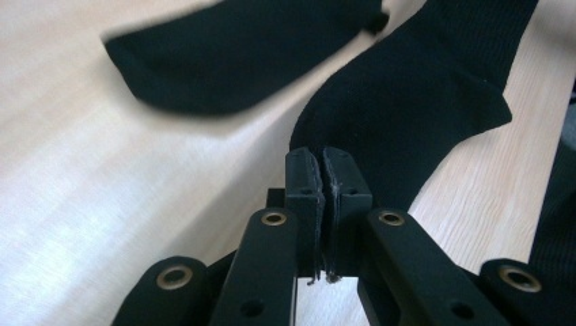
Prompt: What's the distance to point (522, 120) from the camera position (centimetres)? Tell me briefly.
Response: Point (522, 120) sits about 21.8cm away.

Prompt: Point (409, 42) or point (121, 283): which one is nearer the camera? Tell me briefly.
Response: Point (121, 283) is closer to the camera.

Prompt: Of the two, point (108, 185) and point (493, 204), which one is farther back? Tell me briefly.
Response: I think point (493, 204).

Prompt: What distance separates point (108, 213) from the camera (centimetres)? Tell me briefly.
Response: It's about 12.8cm away.

